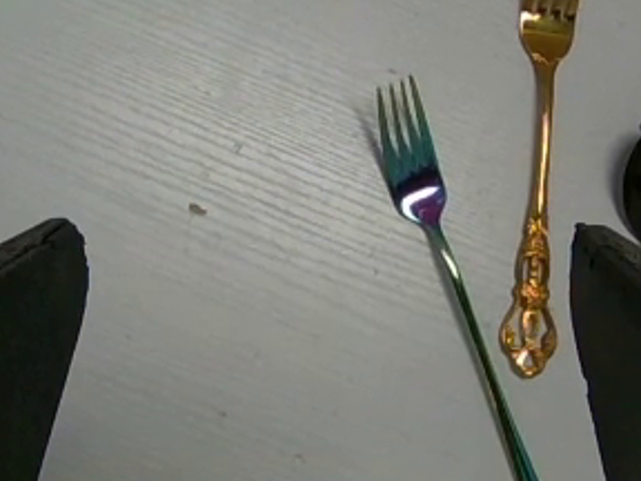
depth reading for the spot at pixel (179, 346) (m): 0.343
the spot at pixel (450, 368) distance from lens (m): 0.366
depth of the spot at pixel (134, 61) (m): 0.344
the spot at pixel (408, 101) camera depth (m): 0.367
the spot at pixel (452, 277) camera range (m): 0.365
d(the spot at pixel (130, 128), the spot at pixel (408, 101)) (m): 0.115
